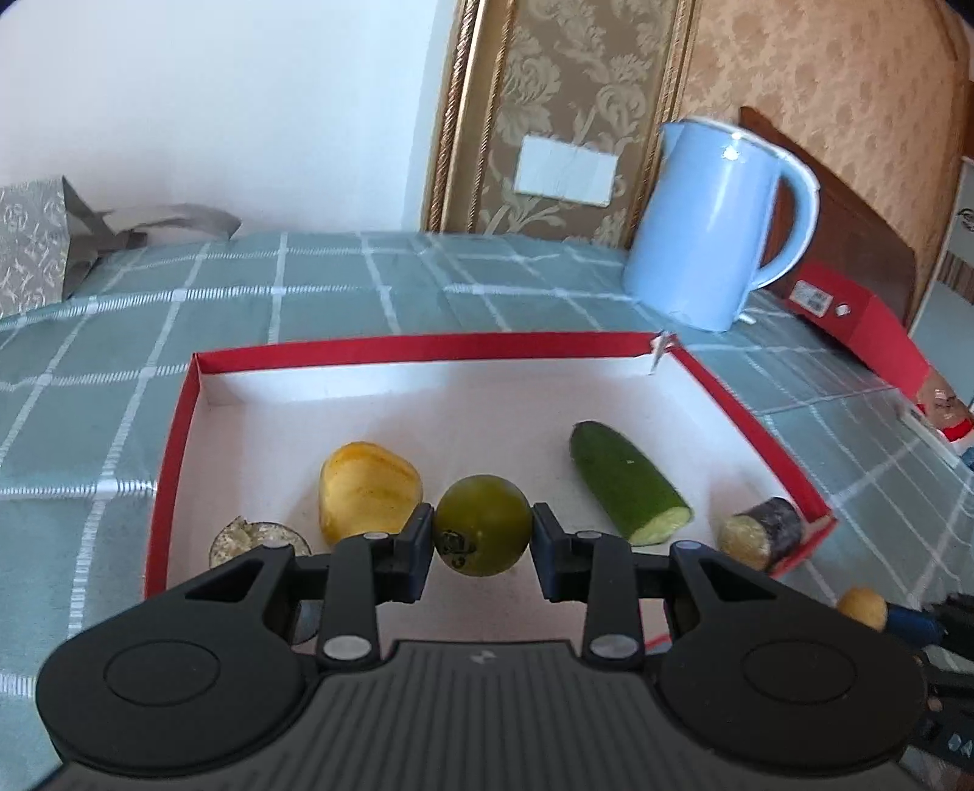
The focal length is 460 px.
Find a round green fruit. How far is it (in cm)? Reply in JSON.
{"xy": [482, 524], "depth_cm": 12.8}
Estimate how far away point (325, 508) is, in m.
0.163
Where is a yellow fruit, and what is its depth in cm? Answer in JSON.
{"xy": [369, 490], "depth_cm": 16.8}
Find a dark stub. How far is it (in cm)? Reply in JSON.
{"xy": [760, 533], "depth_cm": 17.8}
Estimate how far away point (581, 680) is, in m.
0.053
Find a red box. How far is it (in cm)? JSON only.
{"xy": [425, 343], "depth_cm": 25.6}
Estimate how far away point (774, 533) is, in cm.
17.7
